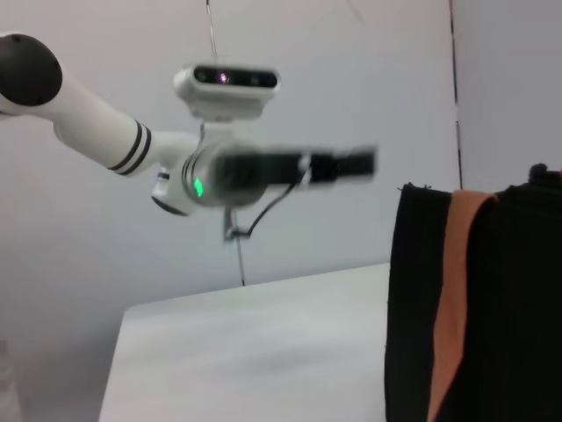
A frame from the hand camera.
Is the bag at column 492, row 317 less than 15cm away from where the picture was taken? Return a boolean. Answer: false
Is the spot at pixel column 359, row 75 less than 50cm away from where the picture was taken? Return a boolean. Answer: false
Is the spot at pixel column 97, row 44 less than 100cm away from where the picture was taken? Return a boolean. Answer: true
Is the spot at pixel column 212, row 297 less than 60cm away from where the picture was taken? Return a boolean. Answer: false
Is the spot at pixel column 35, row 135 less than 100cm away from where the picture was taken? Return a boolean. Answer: true
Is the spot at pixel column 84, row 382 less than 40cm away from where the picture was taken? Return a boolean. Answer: false
